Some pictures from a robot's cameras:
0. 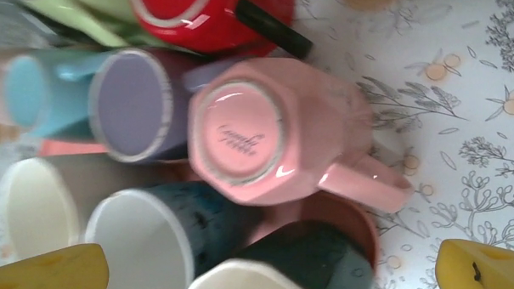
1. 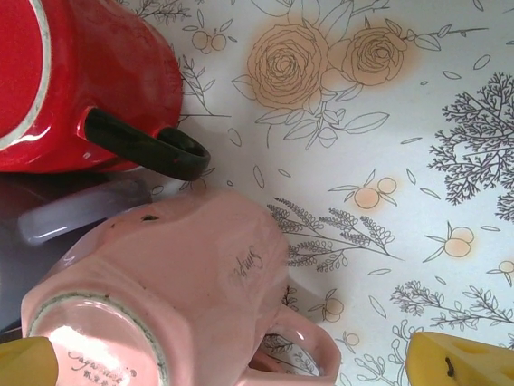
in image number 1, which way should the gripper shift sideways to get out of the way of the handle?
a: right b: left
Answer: a
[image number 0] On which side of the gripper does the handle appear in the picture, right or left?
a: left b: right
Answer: b
